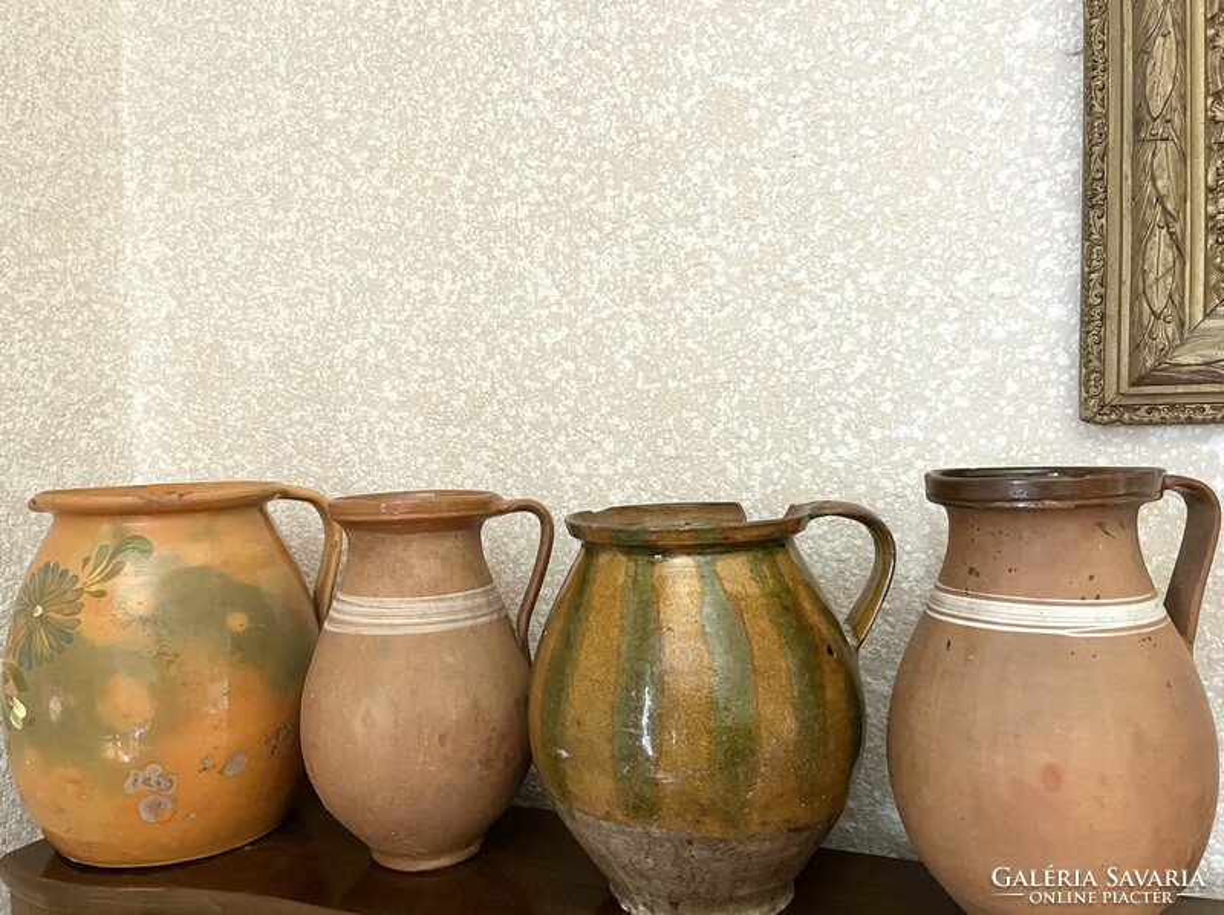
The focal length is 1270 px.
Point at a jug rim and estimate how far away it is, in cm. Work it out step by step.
Pixel: (156, 496)
Opposite edges: (28, 502), (279, 490)
Size in the image = √((279 - 28)² + (502 - 490)²) = 251 px
Physical size ≈ 18.7 cm
Distance = focal length · physical size / size in the image = 1270 · 18.7 / 251 = 94.6 cm
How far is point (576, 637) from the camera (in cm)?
82.0
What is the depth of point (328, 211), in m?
1.158
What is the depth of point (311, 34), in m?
1.160
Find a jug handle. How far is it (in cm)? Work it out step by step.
Pixel: (539, 563)
Opposite edges: (528, 652), (533, 499)
Size in the image = √((533 - 528)² + (652 - 499)²) = 153 px
Physical size ≈ 11.6 cm
Distance = focal length · physical size / size in the image = 1270 · 11.6 / 153 = 96.3 cm
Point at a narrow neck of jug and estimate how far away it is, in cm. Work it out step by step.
Pixel: (1045, 553)
Opposite edges: (947, 550), (1142, 554)
Size in the image = √((1142 - 947)² + (554 - 550)²) = 195 px
Physical size ≈ 11.7 cm
Distance = focal length · physical size / size in the image = 1270 · 11.7 / 195 = 76.2 cm
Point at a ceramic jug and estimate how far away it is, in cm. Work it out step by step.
Pixel: (421, 677)
Opposite edges: (409, 869), (433, 493)
Size in the image = √((433 - 409)² + (869 - 493)²) = 377 px
Physical size ≈ 26.3 cm
Distance = focal length · physical size / size in the image = 1270 · 26.3 / 377 = 88.6 cm
